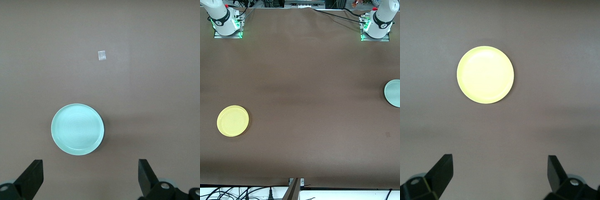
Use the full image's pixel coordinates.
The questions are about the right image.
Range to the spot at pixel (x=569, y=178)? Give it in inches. Its depth is about 4.1 inches.
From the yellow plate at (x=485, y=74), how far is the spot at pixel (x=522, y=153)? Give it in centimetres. Straight line: 30.6 centimetres.
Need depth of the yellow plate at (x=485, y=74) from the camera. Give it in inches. About 21.3 inches.
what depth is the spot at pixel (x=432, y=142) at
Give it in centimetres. I'd say 59.6 centimetres.
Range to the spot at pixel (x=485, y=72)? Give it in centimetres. Maybe 53.9 centimetres.
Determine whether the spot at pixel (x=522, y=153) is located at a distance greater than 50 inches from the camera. No
